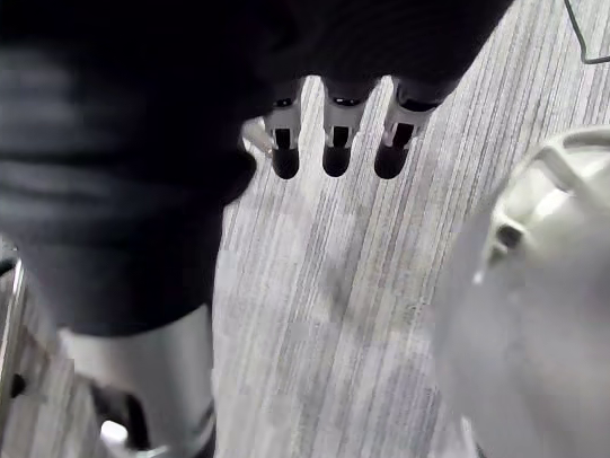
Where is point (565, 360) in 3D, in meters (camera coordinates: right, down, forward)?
(0.119, 0.061, 0.162)

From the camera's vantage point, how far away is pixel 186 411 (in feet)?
0.222

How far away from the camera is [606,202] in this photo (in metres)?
0.183

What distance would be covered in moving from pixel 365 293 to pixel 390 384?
14.6cm

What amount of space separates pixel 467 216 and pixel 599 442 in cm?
44.4

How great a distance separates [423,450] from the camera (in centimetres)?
51.2

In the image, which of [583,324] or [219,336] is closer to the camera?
[583,324]

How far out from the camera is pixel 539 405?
6.65 inches

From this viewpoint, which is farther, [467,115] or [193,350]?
[467,115]

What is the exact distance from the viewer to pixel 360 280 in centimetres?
58.5

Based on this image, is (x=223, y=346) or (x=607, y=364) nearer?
(x=607, y=364)

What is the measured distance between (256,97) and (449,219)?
55.8cm

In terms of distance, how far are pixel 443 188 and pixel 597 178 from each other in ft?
1.253

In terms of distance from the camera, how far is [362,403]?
547 mm

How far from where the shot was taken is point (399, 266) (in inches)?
22.50

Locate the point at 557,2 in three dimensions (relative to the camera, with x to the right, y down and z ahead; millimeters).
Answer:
(388, -348, 563)

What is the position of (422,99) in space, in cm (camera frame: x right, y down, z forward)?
(3.9, -4.3, 11.9)

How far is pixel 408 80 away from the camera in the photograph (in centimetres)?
10.4

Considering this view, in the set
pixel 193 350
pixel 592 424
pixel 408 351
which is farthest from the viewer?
pixel 408 351

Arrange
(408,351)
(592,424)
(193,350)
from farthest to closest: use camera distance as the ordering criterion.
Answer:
(408,351) → (592,424) → (193,350)

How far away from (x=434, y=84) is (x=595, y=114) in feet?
1.957

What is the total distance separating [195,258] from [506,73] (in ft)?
2.173

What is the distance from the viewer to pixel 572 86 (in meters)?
0.542
